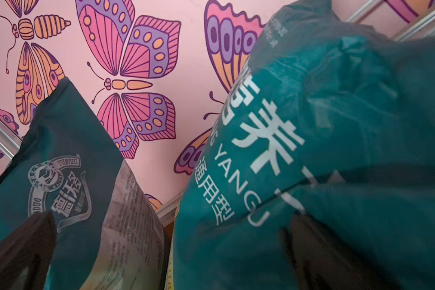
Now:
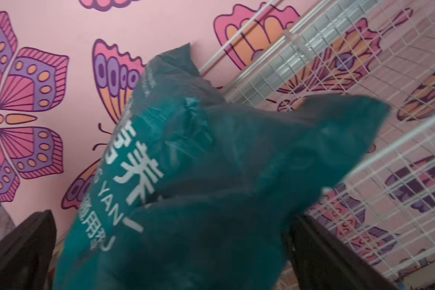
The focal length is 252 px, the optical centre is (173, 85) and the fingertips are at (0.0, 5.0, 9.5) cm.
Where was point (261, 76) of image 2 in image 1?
out of view
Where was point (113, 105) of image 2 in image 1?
[225, 72]
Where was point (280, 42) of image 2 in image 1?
out of view
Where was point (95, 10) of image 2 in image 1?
out of view
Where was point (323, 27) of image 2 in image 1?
out of view
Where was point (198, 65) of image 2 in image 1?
[341, 18]
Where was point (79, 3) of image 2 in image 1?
out of view
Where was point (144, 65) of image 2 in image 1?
[263, 24]
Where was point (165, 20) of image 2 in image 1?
out of view
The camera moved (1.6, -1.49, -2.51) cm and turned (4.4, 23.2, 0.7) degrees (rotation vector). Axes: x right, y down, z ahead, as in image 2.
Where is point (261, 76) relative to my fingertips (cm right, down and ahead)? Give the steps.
Match in image 1: out of view, so can't triangulate
Depth by eye ≈ 25.9 cm
Right of the camera = (x − centre x) × depth / focal length = (261 − 173) × 25.9 / 252 = 9.0 cm
Down from the camera = (y − centre y) × depth / focal length = (76 − 85) × 25.9 / 252 = -0.9 cm
Offset = (right, down, depth) − fingertips = (9.0, -0.9, 25.9) − (0.0, 5.0, 9.5) = (9.0, -5.9, 16.4) cm
Between the fingers? no
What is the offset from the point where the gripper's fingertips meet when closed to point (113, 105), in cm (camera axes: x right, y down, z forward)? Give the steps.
Match in image 1: (225, 72)
Lens distortion: small, but non-square pixels can throw off triangulation
Depth by eye ≈ 32.6 cm
Right of the camera ≈ -7.7 cm
Down from the camera ≈ 2.4 cm
Offset = (right, down, depth) − fingertips = (-7.7, 2.4, 32.6) − (0.0, 5.0, 9.5) = (-7.7, -2.6, 23.1) cm
Between the fingers? no
